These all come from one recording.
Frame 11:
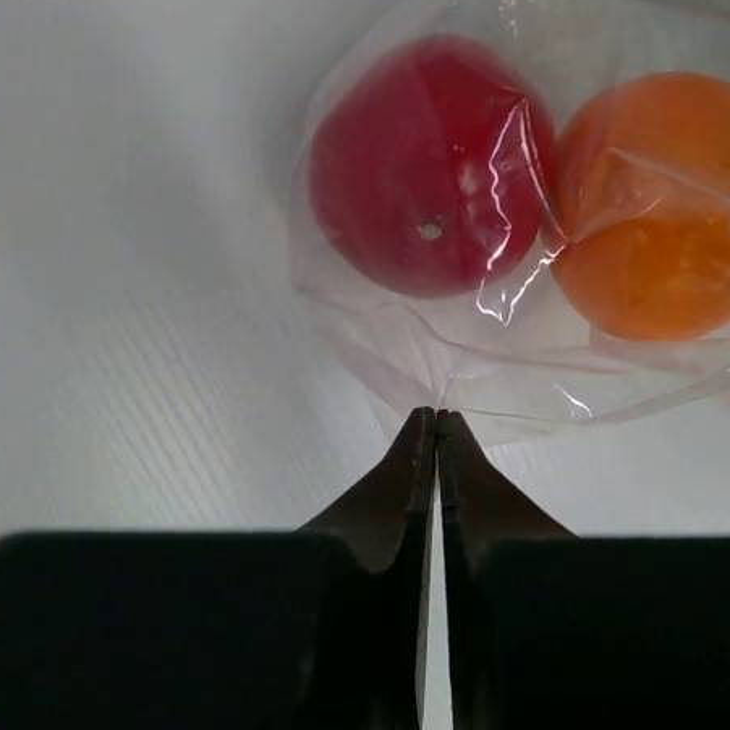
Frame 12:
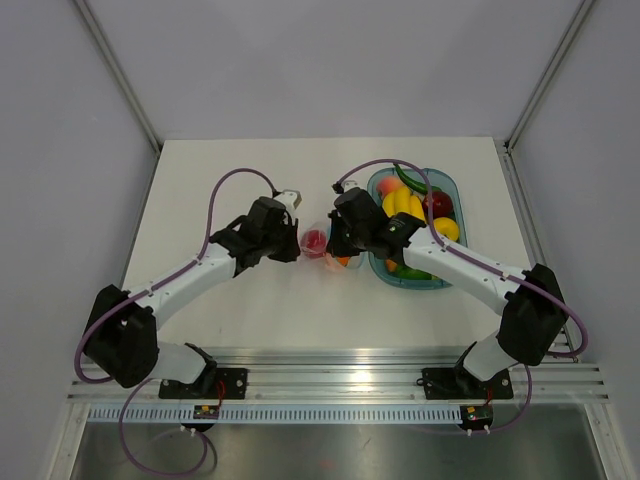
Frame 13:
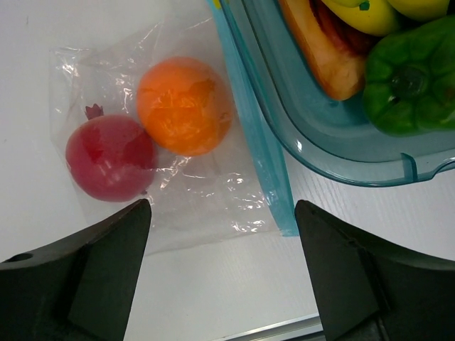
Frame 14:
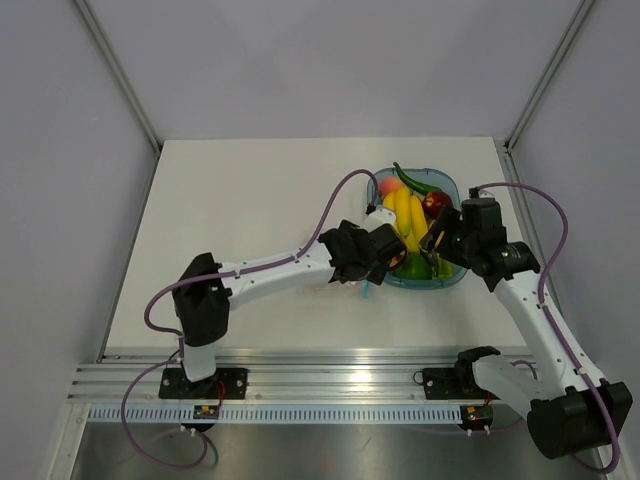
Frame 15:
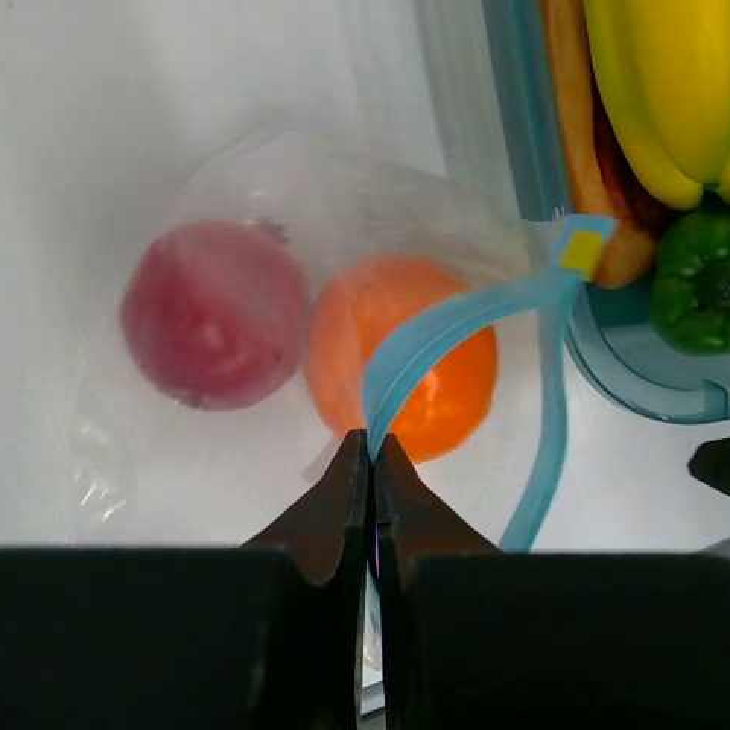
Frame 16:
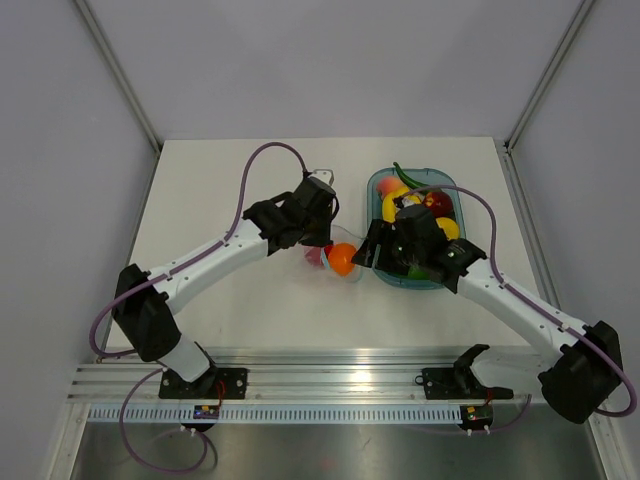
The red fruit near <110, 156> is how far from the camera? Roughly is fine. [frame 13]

21 cm

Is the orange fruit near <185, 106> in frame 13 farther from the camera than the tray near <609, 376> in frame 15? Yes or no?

no

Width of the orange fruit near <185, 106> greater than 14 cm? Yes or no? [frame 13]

no

